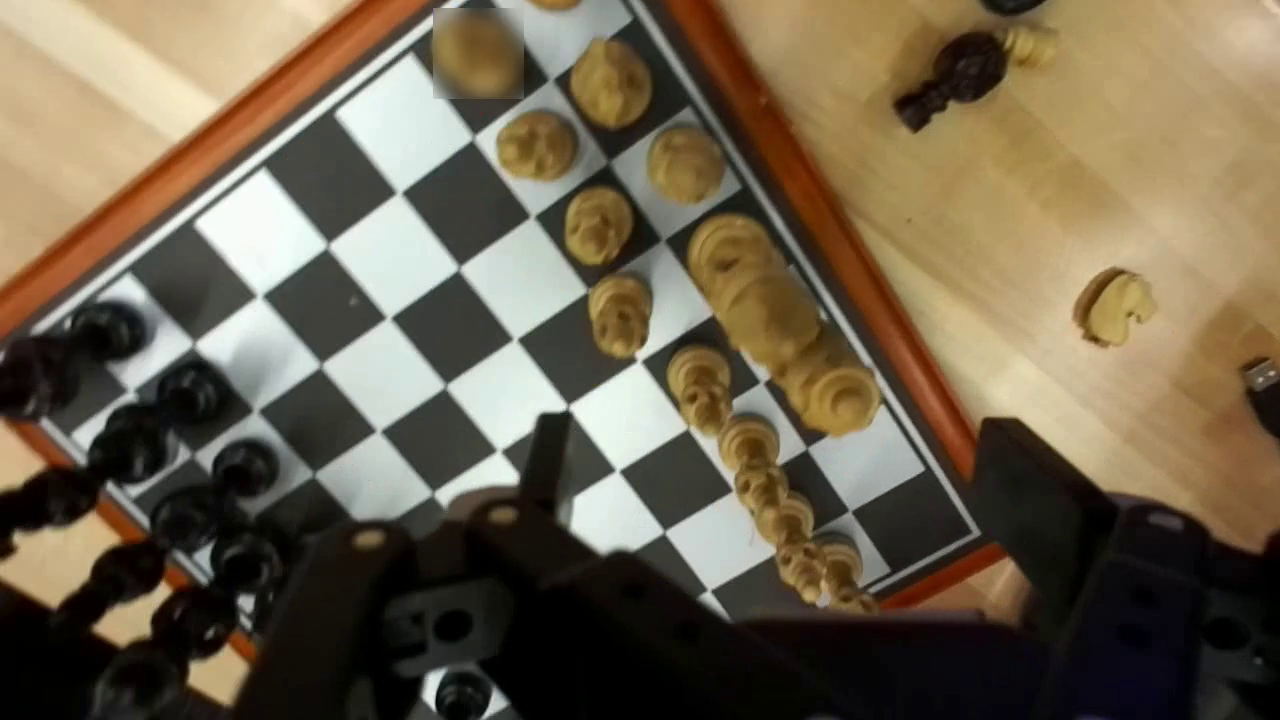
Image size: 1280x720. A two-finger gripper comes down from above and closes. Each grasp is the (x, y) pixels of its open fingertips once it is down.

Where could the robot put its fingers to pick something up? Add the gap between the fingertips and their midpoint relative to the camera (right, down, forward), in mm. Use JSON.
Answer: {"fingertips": [[239, 426], [253, 509]], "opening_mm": 42, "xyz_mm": [-182, 50, 340]}

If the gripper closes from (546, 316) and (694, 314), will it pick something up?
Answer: Yes

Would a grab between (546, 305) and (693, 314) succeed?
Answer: Yes

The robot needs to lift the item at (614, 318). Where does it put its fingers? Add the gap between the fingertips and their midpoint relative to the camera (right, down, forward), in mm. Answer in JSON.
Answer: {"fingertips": [[569, 318], [672, 310]], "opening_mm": 44, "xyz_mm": [-9, -20, 312]}

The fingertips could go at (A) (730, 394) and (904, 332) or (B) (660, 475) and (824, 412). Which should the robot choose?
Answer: A

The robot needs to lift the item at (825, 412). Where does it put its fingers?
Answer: [[803, 463], [807, 266]]

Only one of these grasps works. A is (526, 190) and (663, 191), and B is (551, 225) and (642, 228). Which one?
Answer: B

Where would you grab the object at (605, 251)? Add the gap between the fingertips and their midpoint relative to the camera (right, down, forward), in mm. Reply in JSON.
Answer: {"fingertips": [[534, 230], [661, 222]], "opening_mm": 53, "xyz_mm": [-18, -56, 305]}

